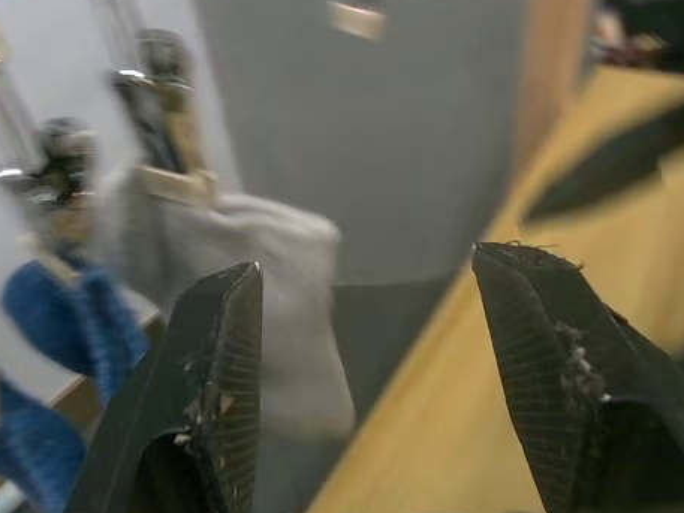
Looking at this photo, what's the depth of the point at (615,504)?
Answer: Roughly 6.9 cm.
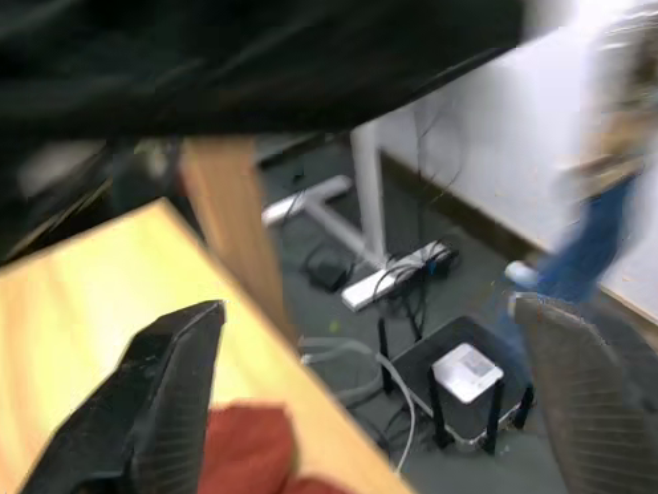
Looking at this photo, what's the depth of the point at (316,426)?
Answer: Roughly 28.2 cm.
